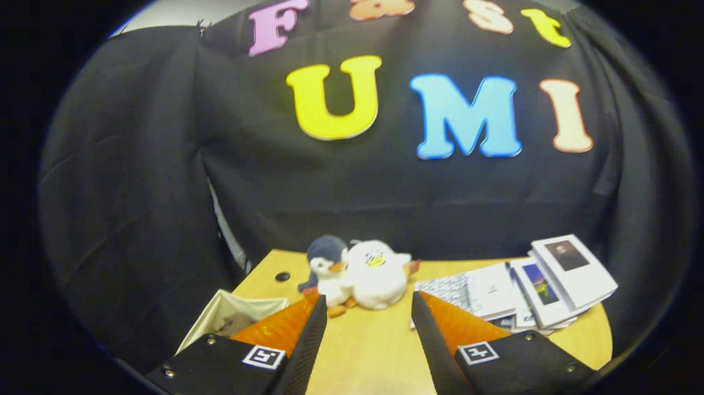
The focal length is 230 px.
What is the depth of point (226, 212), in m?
0.91
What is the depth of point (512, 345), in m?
0.07
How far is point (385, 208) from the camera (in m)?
0.76
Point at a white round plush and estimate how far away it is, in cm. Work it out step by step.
Pixel: (375, 270)
Edges: (346, 270), (406, 279)
Size in pixels = √((406 − 346)² + (279 − 270)²) = 61 px
Physical size ≈ 14.1 cm
Depth = focal length × physical size ÷ size in pixels = 230 × 14.1 ÷ 61 = 53.2 cm
